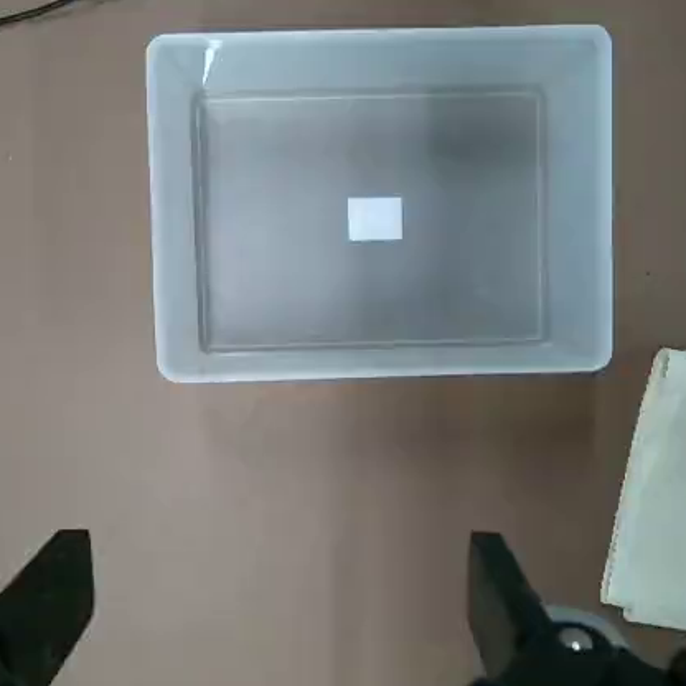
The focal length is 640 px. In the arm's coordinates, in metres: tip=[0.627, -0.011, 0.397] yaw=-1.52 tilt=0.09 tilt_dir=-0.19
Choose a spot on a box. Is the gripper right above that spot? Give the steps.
Box: at (170, 210)
Spot straight below the gripper: (306, 375)
Error right in the picture ~ -0.099 m
Error up in the picture ~ 0.130 m
Picture right, in the arm's axes = (cos(yaw), sin(yaw)) = (cos(-1.52), sin(-1.52)) = (0.051, -0.999)
Picture up, in the arm's axes = (-sin(yaw), cos(yaw)) = (0.999, 0.051)
Move = error right * picture right + error up * picture up = -0.099 * (0.051, -0.999) + 0.130 * (0.999, 0.051) = (0.125, 0.106) m
Goal = tip + move = (0.627, -0.011) + (0.125, 0.106) = (0.752, 0.095) m
Length of the move = sqrt(0.125**2 + 0.106**2) = 0.164 m
Lined up (within 0.02 m)? 0.164 >= 0.02, so no
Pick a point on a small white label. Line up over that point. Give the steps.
Small white label: at (376, 221)
Spot straight below the gripper: (306, 375)
Error right in the picture ~ 0.061 m
Error up in the picture ~ 0.132 m
Picture right, in the arm's axes = (cos(yaw), sin(yaw)) = (cos(-1.52), sin(-1.52)) = (0.051, -0.999)
Picture up, in the arm's axes = (-sin(yaw), cos(yaw)) = (0.999, 0.051)
Move = error right * picture right + error up * picture up = 0.061 * (0.051, -0.999) + 0.132 * (0.999, 0.051) = (0.135, -0.054) m
Goal = tip + move = (0.627, -0.011) + (0.135, -0.054) = (0.762, -0.065) m
Length of the move = sqrt(0.135**2 + (-0.054)**2) = 0.145 m
Lined up before moving (within 0.02 m)? 0.145 >= 0.02, so no
